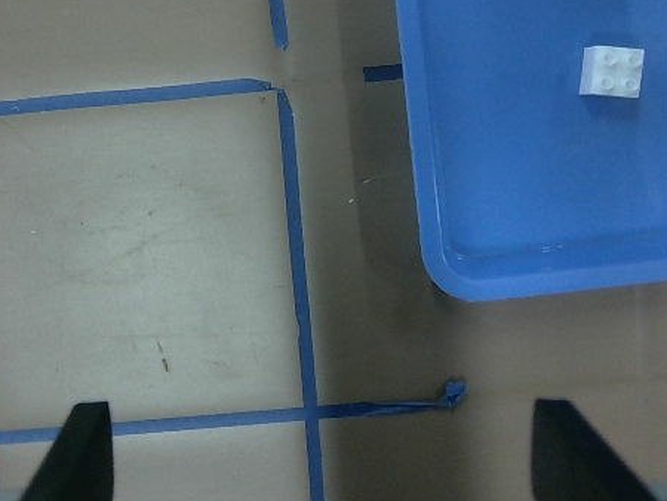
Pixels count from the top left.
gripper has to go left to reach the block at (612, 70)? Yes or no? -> no
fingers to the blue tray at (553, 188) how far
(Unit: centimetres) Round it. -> 37 cm
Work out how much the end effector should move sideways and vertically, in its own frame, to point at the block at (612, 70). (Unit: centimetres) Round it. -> right 21 cm and up 8 cm
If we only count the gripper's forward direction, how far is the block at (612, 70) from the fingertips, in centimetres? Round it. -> 31 cm
